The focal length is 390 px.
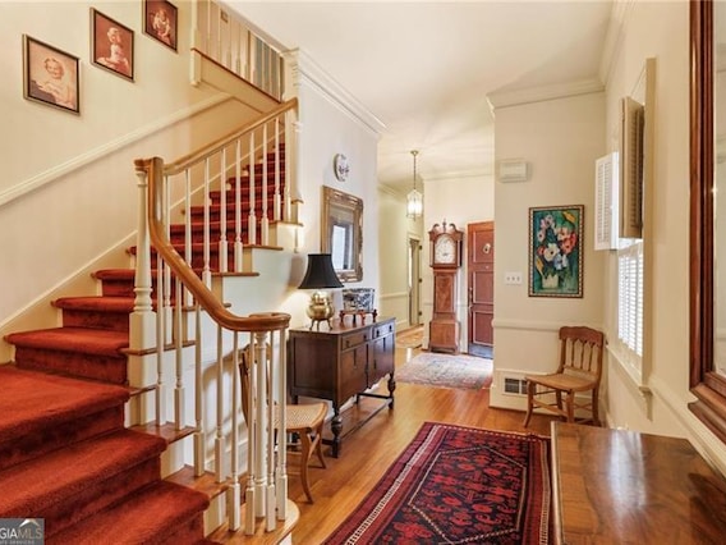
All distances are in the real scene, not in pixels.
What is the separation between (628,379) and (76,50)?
4.13 metres

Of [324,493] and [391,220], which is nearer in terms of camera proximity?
[324,493]

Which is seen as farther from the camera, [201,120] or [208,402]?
[201,120]

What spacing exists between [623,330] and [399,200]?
20.9ft

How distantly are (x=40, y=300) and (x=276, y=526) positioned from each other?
7.14 ft

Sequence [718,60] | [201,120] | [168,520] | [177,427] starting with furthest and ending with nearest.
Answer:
[201,120] → [177,427] → [168,520] → [718,60]

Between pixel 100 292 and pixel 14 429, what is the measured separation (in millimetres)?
1621

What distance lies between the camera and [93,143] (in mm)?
2920

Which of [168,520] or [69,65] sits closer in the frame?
[168,520]

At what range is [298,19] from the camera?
2677 millimetres

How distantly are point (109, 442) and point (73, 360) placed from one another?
0.66 metres

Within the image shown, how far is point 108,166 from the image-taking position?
3024 mm

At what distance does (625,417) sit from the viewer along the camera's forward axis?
7.53 ft

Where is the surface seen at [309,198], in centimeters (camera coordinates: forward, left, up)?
(336, 45, 63)

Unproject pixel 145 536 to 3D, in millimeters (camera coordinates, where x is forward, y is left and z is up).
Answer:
(1456, 796, -966)

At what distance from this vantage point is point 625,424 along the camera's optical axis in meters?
2.28

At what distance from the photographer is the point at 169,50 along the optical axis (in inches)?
136

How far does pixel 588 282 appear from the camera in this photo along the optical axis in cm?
347

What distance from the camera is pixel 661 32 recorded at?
160 cm

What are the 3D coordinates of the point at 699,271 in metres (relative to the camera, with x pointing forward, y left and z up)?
(1.09, -0.96, 0.00)

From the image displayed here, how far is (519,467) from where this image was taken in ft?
8.60

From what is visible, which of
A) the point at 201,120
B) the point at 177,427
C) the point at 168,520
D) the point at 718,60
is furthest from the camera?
the point at 201,120

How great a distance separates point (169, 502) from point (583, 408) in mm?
3357
